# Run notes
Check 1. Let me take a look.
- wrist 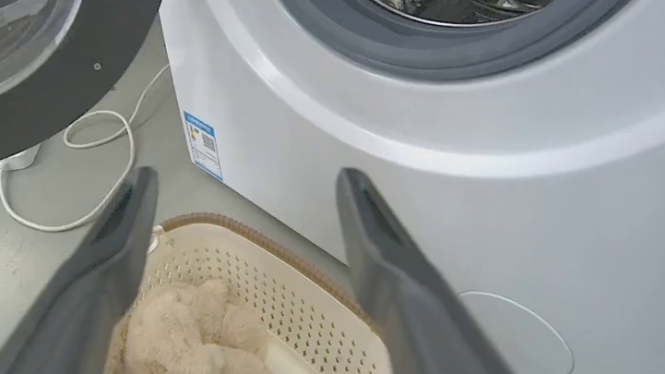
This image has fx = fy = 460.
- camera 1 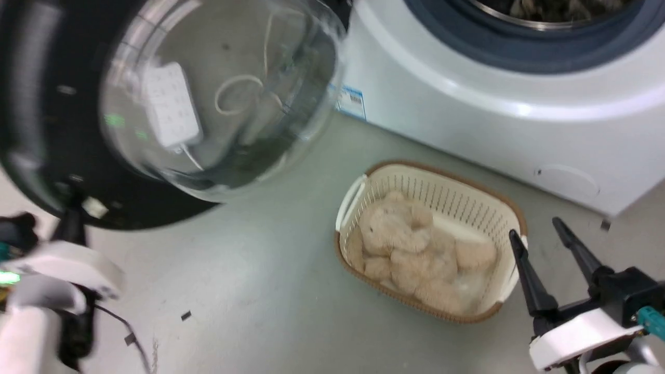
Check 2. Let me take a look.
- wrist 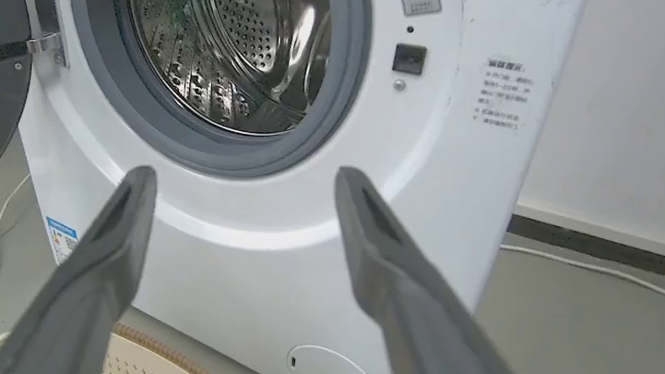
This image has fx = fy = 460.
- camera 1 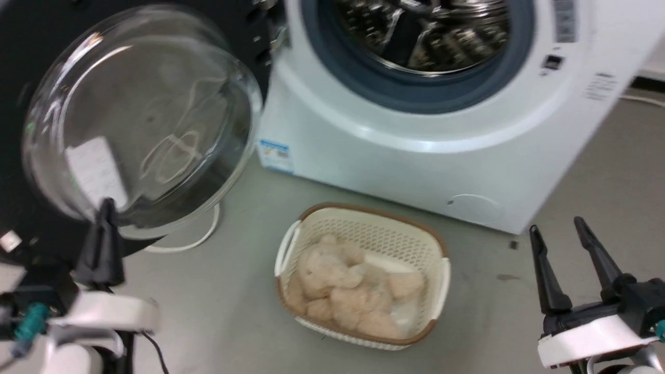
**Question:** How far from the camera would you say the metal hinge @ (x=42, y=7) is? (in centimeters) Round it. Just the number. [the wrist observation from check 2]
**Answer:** 45

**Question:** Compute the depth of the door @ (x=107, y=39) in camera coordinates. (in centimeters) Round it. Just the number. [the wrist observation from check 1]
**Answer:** 41

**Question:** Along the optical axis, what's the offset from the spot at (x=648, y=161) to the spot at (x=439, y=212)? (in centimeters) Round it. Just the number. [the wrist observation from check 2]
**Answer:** -45

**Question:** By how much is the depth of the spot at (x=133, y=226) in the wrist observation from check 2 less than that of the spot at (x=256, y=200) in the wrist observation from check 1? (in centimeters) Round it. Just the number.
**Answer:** 57

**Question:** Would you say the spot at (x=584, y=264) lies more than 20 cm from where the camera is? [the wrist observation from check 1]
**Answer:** yes

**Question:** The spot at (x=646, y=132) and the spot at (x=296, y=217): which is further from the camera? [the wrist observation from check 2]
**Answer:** spot at (x=646, y=132)

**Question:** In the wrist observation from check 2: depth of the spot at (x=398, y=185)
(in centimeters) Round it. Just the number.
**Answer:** 40

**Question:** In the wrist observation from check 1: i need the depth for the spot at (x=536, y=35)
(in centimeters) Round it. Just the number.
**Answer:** 32

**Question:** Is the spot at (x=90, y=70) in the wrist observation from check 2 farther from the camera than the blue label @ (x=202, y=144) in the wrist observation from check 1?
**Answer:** no

